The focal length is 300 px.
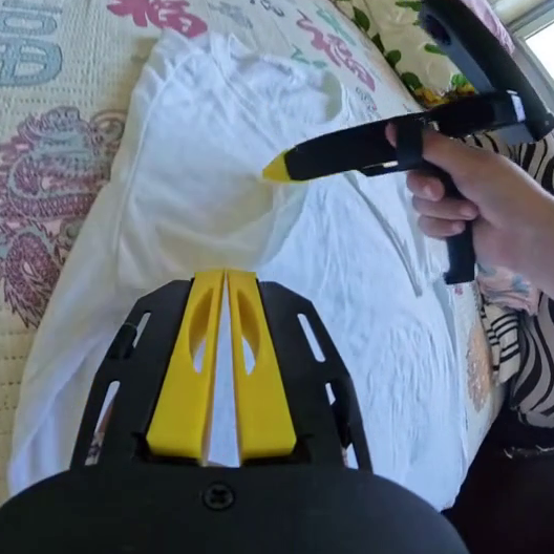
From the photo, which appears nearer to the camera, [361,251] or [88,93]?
[88,93]

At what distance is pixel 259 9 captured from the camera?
41.1cm

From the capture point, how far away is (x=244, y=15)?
37.3 centimetres

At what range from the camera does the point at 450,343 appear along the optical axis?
17.85 inches

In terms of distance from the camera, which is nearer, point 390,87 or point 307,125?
point 307,125

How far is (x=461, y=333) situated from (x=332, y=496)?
1.912ft

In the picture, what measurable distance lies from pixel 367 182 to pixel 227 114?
21.8cm

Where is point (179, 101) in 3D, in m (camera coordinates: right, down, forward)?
(-0.087, -0.167, 0.239)

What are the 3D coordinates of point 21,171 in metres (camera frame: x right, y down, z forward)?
(-0.169, -0.071, 0.141)

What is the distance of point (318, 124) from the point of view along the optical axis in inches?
14.42

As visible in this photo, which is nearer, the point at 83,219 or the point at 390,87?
the point at 83,219

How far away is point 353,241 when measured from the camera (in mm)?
332

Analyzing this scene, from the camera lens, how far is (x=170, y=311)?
0.10 metres

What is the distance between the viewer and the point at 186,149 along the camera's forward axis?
0.23 m

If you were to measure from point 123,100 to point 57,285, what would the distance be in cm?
17.1

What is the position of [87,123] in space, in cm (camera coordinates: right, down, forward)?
(-14.4, -12.0, 17.8)

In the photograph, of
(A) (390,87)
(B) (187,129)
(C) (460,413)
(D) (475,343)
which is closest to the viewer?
(B) (187,129)

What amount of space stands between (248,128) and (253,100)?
53 millimetres

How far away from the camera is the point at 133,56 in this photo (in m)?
0.22

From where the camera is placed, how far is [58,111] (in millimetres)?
164

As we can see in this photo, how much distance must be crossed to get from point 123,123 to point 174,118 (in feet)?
0.16

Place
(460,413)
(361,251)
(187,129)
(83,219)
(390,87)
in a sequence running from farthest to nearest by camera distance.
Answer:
(390,87)
(460,413)
(361,251)
(187,129)
(83,219)

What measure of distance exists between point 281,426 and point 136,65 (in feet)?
1.04
